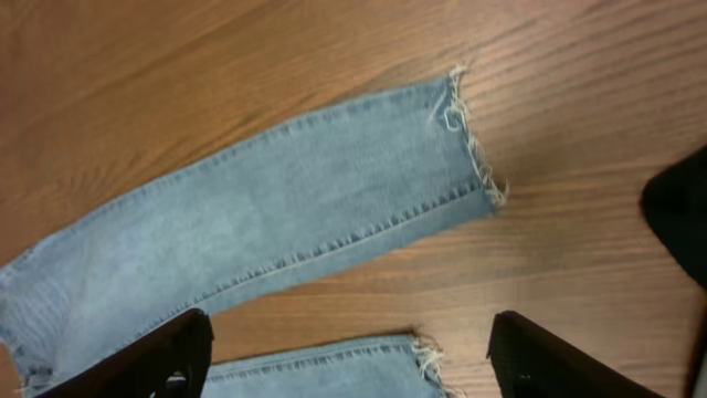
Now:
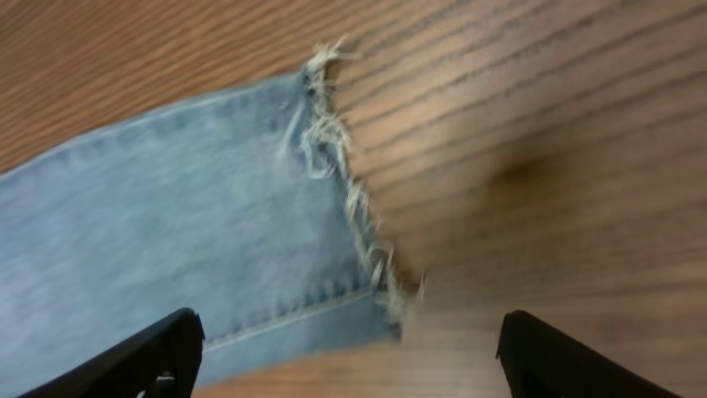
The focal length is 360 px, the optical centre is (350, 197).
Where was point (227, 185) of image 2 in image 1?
[394, 139]
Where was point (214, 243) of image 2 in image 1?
[384, 173]
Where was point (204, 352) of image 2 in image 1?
[372, 238]
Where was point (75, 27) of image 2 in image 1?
[300, 53]
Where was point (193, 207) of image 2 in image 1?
[372, 153]
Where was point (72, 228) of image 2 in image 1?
[287, 171]
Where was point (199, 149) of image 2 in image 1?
[378, 120]
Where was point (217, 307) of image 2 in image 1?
[383, 211]
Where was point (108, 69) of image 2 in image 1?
[320, 76]
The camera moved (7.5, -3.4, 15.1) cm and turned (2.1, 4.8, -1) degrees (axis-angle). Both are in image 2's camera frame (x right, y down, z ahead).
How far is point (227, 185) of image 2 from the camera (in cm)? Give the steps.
Same point in image 1: (394, 139)
Lens distortion: small
Corrected for the turn = (394, 139) rotated by (-2.1, -4.8, 1) degrees = (364, 153)
Disparity in x = 364 − 227 = 137 px
Pixels from centre = 364 − 350 = 14 px
Depth = (focal length × move right − pixels from centre × move ahead) ÷ disparity = (360 × 7.5 − 14 × 15.1) ÷ 137 = (2700 − 211.4) ÷ 137 = 2488.6 ÷ 137 = 18.2 cm
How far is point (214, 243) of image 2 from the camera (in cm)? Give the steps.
Same point in image 1: (384, 173)
Lens distortion: small
Corrected for the turn = (384, 173) rotated by (-2.1, -4.8, 1) degrees = (354, 187)
Disparity in x = 354 − 214 = 140 px
Pixels from centre = 354 − 350 = 4 px
Depth = (focal length × move right − pixels from centre × move ahead) ÷ disparity = (360 × 7.5 − 4 × 15.1) ÷ 140 = (2700 − 60.4) ÷ 140 = 2639.6 ÷ 140 = 18.9 cm
